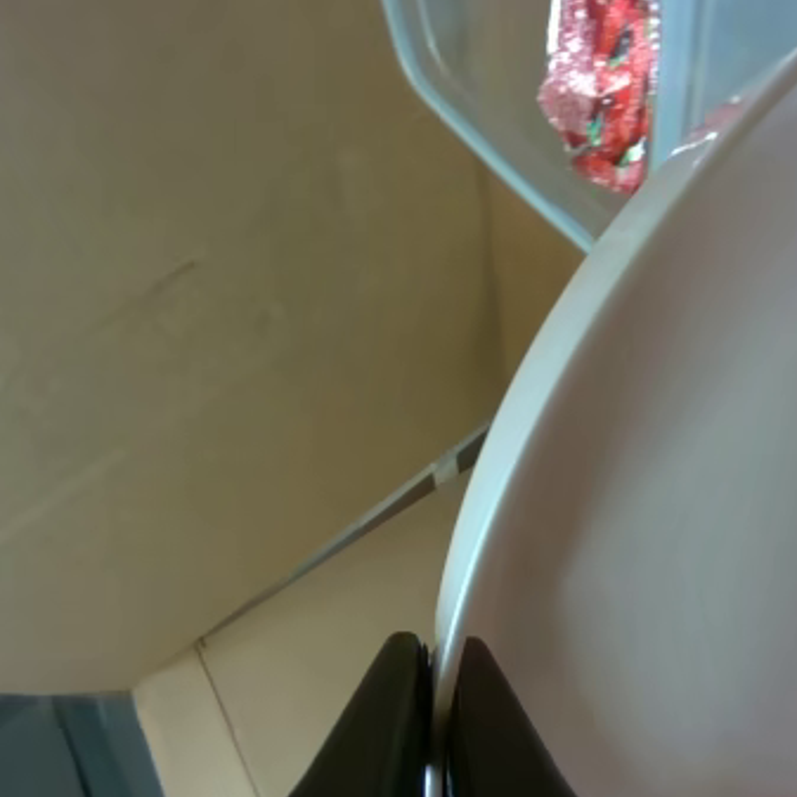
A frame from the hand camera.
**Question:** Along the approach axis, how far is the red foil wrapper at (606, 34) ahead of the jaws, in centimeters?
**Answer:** 23.6 cm along the approach axis.

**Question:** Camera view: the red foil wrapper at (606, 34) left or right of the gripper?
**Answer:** Right, as far as I can tell.

